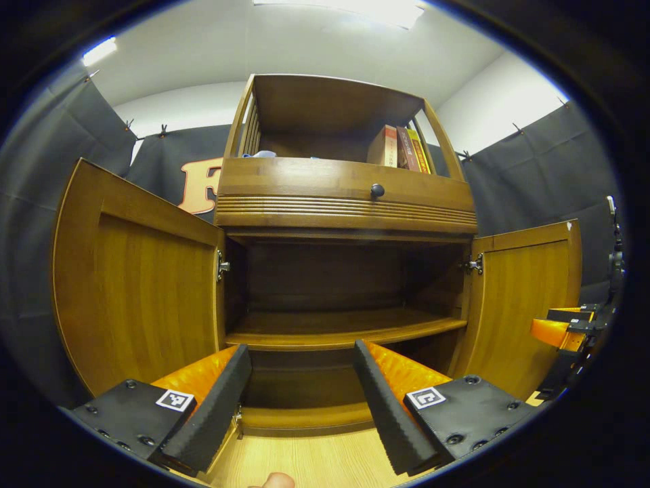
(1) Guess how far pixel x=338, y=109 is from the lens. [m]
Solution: 0.689
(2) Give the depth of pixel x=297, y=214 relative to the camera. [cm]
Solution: 35.8
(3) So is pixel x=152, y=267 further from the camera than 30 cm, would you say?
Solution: nope
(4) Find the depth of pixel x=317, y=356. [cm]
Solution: 67.1
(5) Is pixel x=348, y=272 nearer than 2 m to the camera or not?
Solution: yep
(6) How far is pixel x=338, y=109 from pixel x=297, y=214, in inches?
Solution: 25.1
